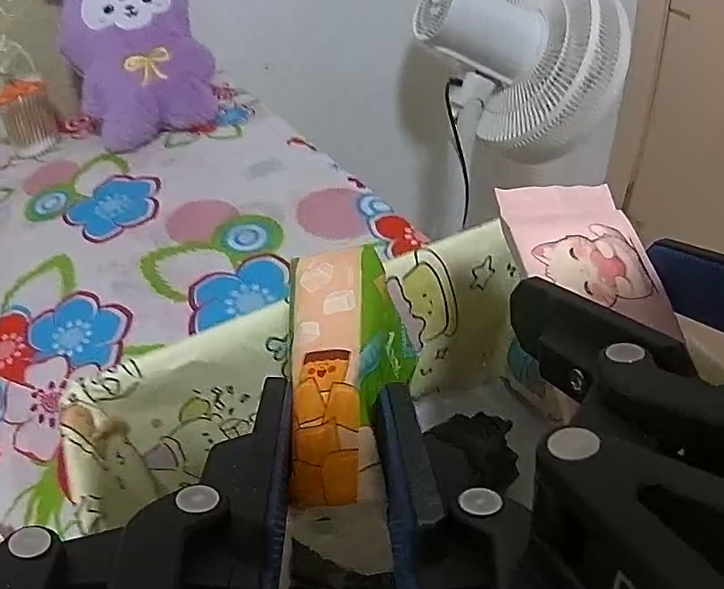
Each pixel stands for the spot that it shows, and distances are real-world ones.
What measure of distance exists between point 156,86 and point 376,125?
0.422m

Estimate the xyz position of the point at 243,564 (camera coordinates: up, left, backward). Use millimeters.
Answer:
(-38, 16, -69)

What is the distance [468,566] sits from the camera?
70mm

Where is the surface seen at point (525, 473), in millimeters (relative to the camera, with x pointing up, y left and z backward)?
(-79, -72, -225)

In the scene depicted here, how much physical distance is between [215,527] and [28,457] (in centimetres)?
22.9

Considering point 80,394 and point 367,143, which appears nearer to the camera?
point 80,394

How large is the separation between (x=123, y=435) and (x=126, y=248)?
0.228 m

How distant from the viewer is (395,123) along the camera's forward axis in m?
0.828

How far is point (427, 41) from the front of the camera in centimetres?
61.0

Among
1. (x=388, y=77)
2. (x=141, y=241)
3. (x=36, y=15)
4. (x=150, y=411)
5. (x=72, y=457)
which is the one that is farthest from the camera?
(x=388, y=77)

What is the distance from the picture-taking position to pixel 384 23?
707mm

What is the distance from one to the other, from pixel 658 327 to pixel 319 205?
11.59 inches

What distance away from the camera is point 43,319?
1.014ft

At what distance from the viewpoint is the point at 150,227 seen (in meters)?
0.376

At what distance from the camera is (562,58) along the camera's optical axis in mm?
585

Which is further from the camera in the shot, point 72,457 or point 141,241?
point 141,241

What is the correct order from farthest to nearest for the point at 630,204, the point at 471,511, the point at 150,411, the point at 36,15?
the point at 630,204 > the point at 36,15 > the point at 150,411 > the point at 471,511

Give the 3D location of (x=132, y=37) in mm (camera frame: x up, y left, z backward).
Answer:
(234, 210, -432)

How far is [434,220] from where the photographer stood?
101.9cm

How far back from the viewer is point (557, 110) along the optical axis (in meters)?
0.592

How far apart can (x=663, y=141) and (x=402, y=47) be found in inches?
25.76

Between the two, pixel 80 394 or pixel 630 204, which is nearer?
pixel 80 394

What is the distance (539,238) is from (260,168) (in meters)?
0.329
